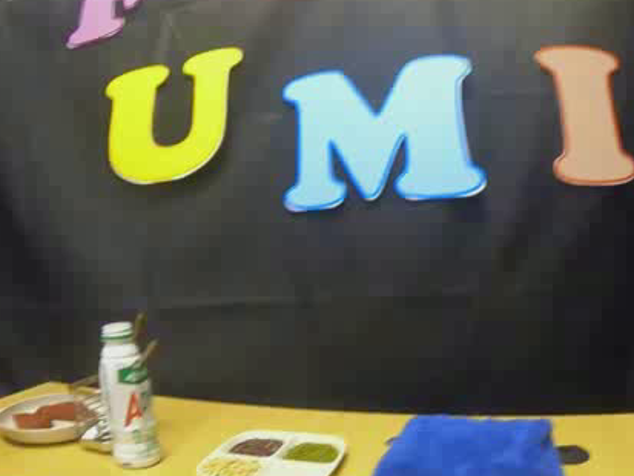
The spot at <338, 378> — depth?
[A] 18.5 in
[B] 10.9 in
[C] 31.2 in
[C] 31.2 in
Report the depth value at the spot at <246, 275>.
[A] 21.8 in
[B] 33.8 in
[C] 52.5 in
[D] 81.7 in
[B] 33.8 in
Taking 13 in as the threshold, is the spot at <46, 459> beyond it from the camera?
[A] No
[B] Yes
[B] Yes
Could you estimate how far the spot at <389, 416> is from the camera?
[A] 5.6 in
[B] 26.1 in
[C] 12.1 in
[B] 26.1 in
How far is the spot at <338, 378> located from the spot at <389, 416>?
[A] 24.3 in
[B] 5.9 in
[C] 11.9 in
[B] 5.9 in
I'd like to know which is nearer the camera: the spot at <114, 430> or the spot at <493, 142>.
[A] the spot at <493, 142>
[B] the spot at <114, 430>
[B] the spot at <114, 430>
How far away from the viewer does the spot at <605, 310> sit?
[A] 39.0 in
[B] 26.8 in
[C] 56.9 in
[B] 26.8 in
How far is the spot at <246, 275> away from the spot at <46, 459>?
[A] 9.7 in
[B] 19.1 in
[B] 19.1 in
